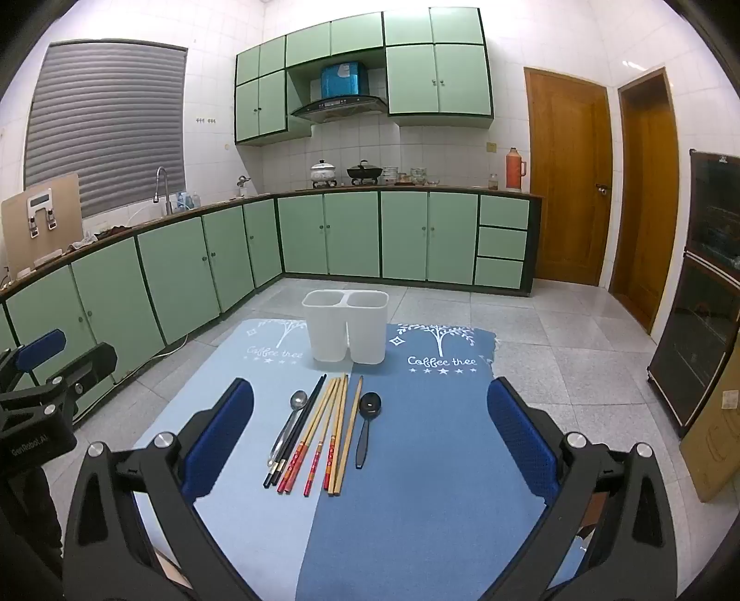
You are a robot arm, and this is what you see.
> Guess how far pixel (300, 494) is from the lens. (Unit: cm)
28 centimeters
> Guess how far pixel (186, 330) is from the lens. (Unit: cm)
152 centimeters
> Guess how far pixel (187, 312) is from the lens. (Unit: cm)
151 centimeters
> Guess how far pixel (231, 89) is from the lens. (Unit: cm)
198 centimeters
